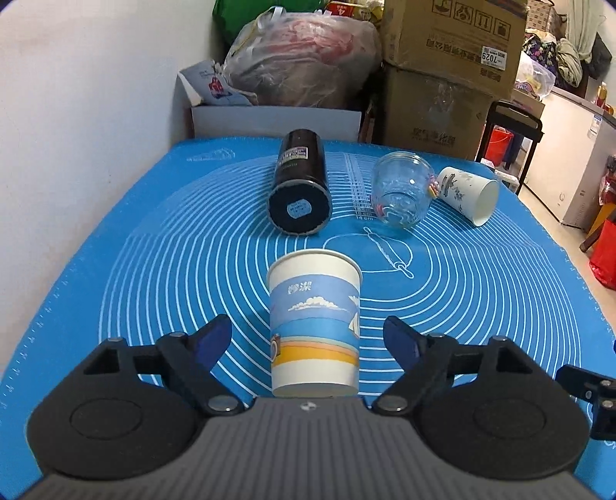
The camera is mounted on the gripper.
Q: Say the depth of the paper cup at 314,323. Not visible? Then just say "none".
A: approx. 15.4 cm
